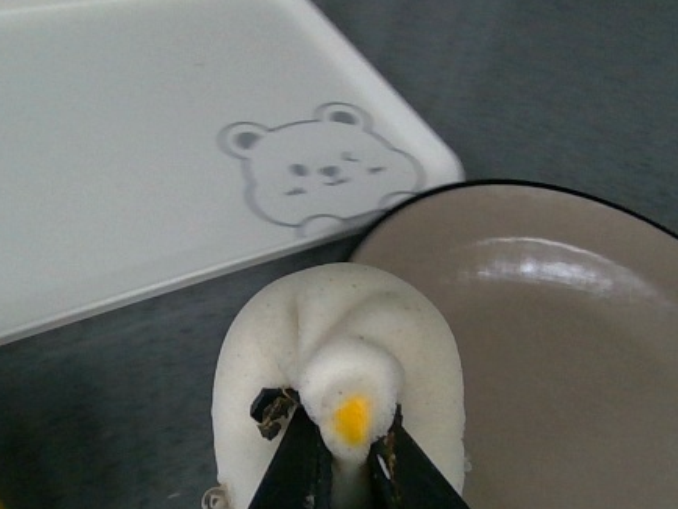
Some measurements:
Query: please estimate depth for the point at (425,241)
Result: It's about 282 mm away.
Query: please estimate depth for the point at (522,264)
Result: It's about 304 mm away.
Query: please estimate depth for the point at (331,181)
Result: It's about 360 mm away.
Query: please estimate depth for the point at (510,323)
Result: It's about 288 mm away.
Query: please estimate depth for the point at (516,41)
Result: It's about 526 mm away.
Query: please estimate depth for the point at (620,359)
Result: It's about 291 mm away.
